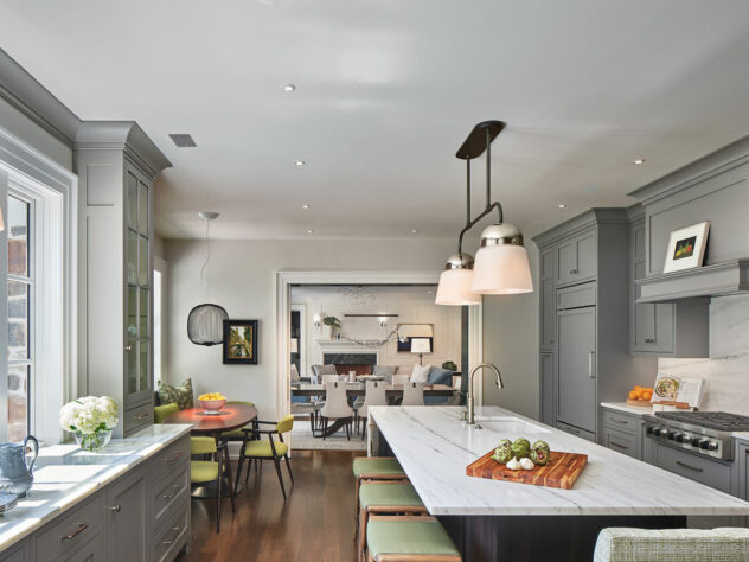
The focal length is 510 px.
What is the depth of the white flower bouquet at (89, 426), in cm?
245.1
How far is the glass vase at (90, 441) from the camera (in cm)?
248.4
